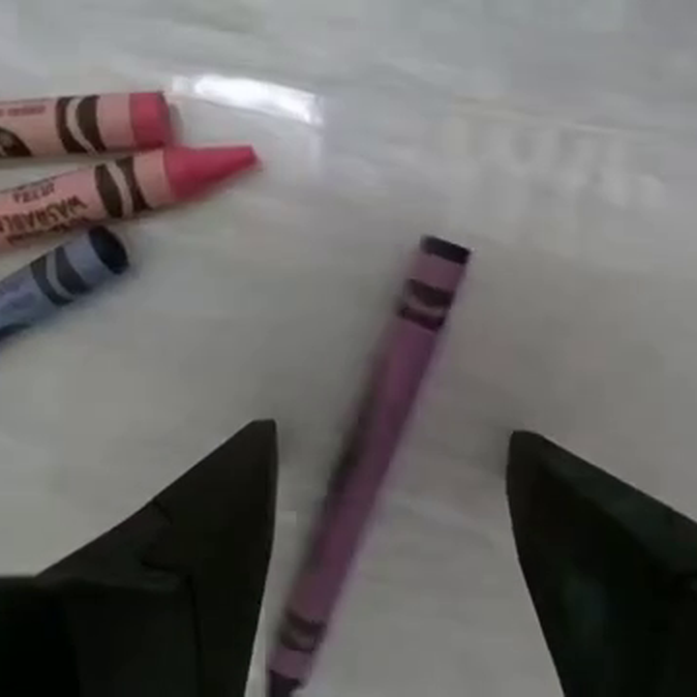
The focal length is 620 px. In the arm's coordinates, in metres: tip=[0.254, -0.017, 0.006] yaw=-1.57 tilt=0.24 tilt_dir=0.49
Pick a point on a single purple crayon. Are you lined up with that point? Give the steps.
Single purple crayon: at (374, 436)
Where the gripper would land: (392, 457)
Offset right in the image: about -0.003 m
Offset up in the image: about 0.005 m
Image right, in the arm's axes = (cos(yaw), sin(yaw)) = (cos(-1.57), sin(-1.57)) = (0.001, -1.000)
Image up, in the arm's axes = (-sin(yaw), cos(yaw)) = (1.000, 0.001)
Move = offset right * image right + offset up * image up = -0.003 * (0.001, -1.000) + 0.005 * (1.000, 0.001) = (0.005, 0.003) m
Goal = tip + move = (0.254, -0.017) + (0.005, 0.003) = (0.259, -0.014) m
Length of the move = sqrt(0.005^2 + 0.003^2) = 0.006 m
Lined up (within 0.02 m)? 0.006 < 0.02, so yes
